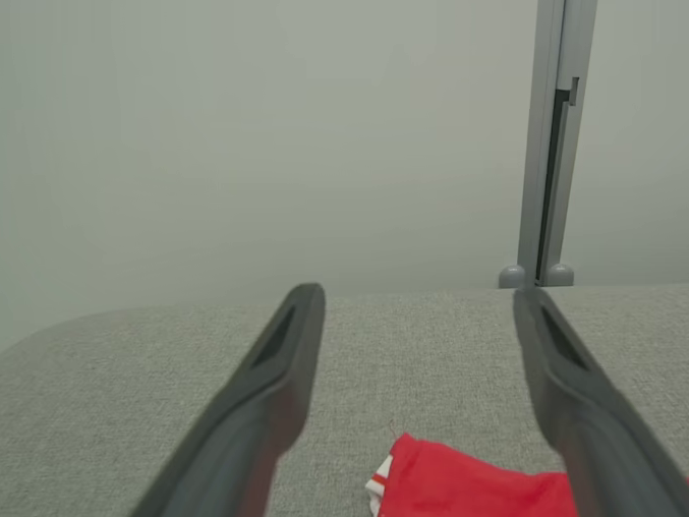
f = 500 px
Can you tell how far point column 400, row 447 is from the camera?
(a) 0.237 m
(b) 0.504 m
Answer: (a) 0.237 m
Report the point-to-point distance between point column 661, row 355 and point column 581, row 206.
(a) 1.677 m
(b) 0.806 m
(c) 0.388 m
Answer: (c) 0.388 m
Range to point column 413, row 252?
(a) 1.367 m
(b) 0.717 m
(c) 2.607 m
(d) 4.971 m
Answer: (b) 0.717 m
Quick one: depth of point column 454, row 164?
(a) 0.423 m
(b) 0.992 m
(c) 0.648 m
Answer: (c) 0.648 m
What's the distance to point column 581, row 206 from the camera position?
(a) 0.454 m
(b) 0.650 m
(c) 0.317 m
Answer: (b) 0.650 m
Who's closer to the camera, point column 661, row 355 or point column 583, row 220?
(a) point column 583, row 220
(b) point column 661, row 355
Answer: (b) point column 661, row 355
Estimate how far point column 454, row 164 lies from point column 413, row 252 in the physical scene.
(a) 0.061 m
(b) 0.144 m
(c) 0.094 m
Answer: (b) 0.144 m
